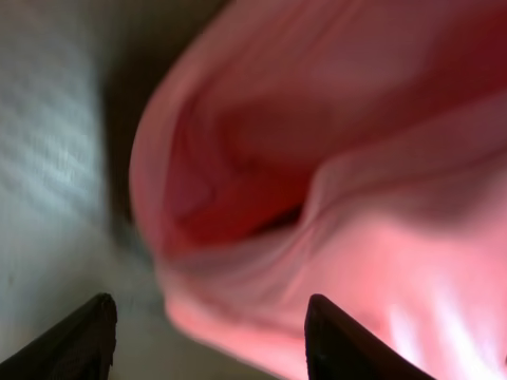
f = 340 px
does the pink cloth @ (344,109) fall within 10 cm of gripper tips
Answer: yes
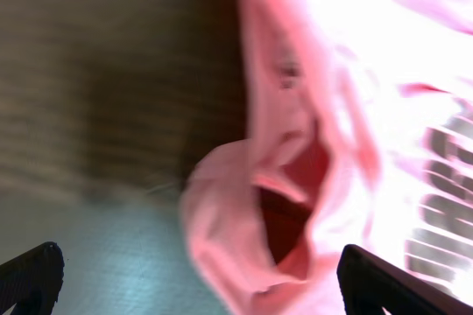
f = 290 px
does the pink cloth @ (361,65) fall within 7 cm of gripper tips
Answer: no
